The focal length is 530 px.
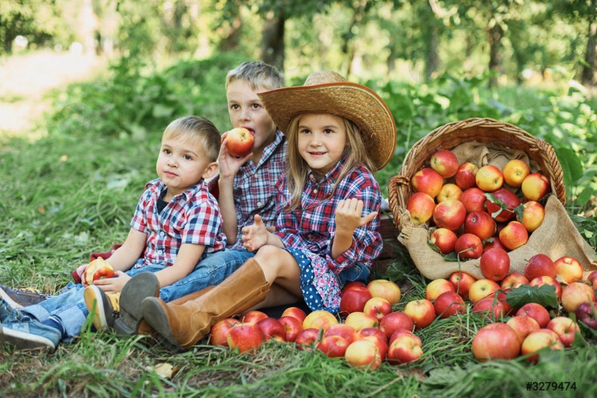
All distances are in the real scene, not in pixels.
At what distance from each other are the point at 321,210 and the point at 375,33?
107ft

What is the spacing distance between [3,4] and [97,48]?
21.0 metres

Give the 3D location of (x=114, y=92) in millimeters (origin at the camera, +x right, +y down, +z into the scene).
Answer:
(-2556, -1480, 7344)

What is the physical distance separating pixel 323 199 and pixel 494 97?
504cm

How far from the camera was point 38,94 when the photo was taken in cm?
1095

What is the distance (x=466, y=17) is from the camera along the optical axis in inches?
246

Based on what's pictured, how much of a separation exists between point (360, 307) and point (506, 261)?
83cm

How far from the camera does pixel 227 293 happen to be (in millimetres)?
2605

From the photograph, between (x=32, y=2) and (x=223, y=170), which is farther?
(x=32, y=2)

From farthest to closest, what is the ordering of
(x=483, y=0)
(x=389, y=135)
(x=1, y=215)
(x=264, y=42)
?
1. (x=264, y=42)
2. (x=483, y=0)
3. (x=1, y=215)
4. (x=389, y=135)

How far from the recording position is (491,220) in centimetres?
317

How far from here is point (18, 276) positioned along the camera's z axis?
341 cm

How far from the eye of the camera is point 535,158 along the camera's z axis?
10.8ft

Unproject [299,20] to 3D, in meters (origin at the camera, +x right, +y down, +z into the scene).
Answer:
(0.02, -2.55, 7.54)

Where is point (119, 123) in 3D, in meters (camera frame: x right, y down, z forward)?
(-2.54, -1.07, 7.50)

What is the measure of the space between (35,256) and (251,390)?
2.48 metres

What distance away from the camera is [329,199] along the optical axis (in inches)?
120

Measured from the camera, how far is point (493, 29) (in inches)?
357

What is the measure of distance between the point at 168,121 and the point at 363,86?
15.8 ft

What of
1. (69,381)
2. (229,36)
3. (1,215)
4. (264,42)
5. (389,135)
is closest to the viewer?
(69,381)

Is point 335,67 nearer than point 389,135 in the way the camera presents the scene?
No

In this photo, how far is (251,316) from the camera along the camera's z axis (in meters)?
2.72

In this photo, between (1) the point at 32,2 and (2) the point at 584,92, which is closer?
(2) the point at 584,92
